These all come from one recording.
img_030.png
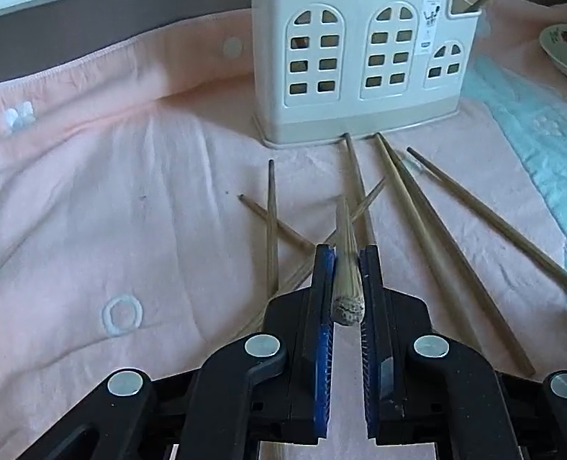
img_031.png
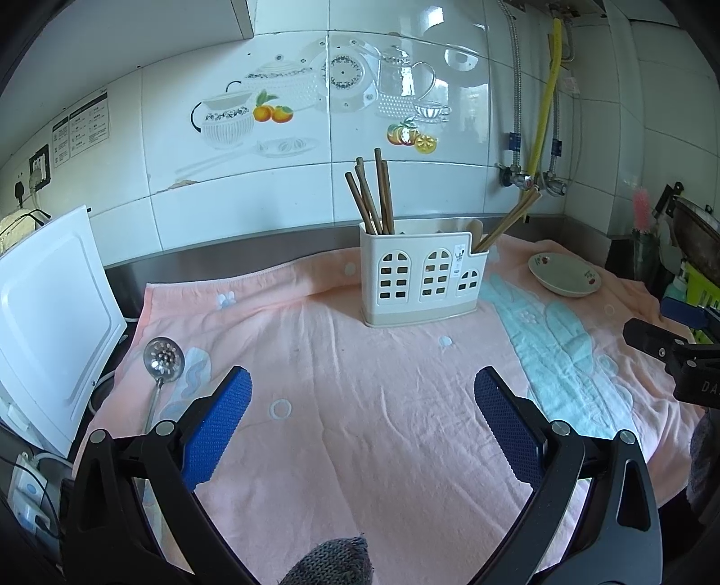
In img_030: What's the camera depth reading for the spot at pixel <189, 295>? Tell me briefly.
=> It's about 26.4 cm away.
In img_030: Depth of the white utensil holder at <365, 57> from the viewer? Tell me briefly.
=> It's 31.4 cm away.
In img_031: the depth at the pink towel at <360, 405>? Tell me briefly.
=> Its depth is about 28.9 cm.
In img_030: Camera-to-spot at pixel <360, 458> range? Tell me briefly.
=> Around 19.6 cm.
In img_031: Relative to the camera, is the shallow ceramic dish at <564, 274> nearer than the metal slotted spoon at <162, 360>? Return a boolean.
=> false
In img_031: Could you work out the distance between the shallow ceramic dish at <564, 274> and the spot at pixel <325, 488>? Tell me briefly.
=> Around 63.0 cm, point to point.
